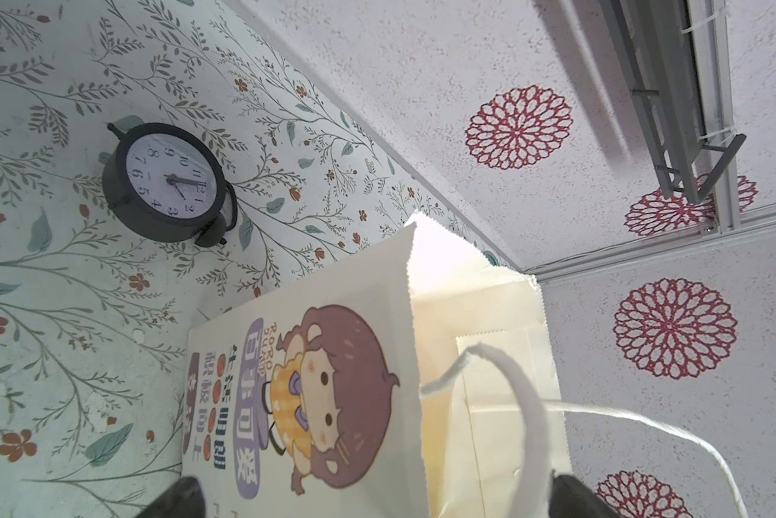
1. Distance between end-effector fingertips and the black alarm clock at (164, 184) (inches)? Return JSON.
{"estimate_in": 12.3}
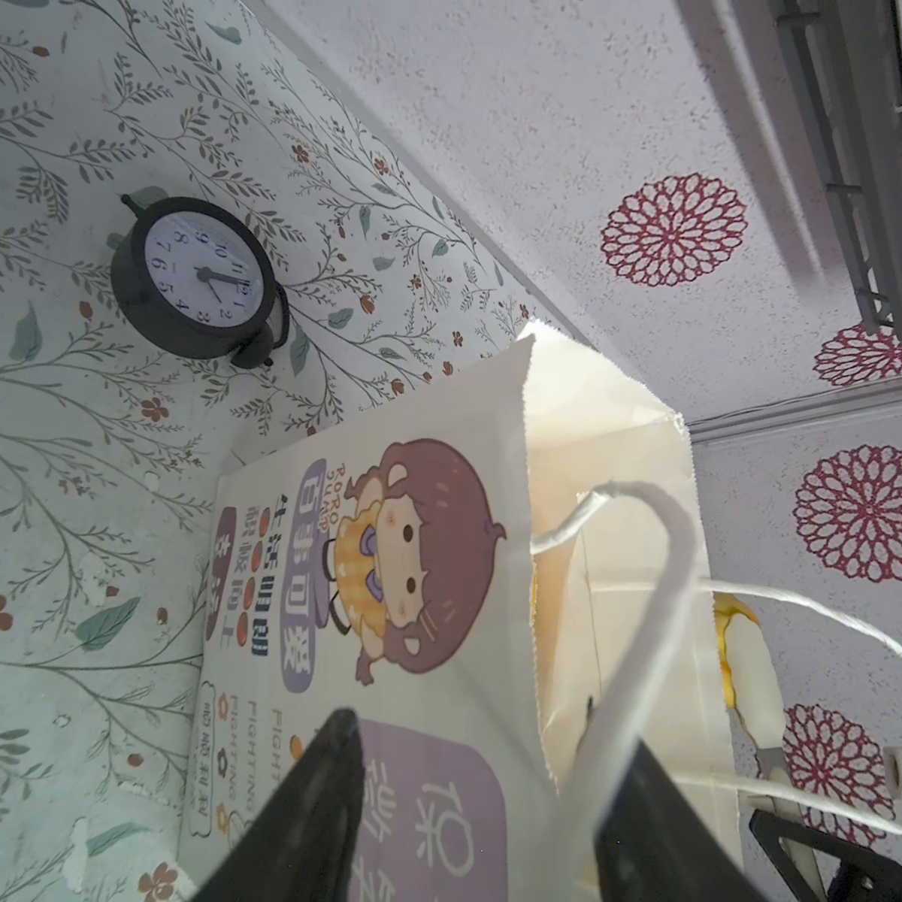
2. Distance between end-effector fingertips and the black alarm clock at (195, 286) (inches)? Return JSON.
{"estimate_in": 12.5}
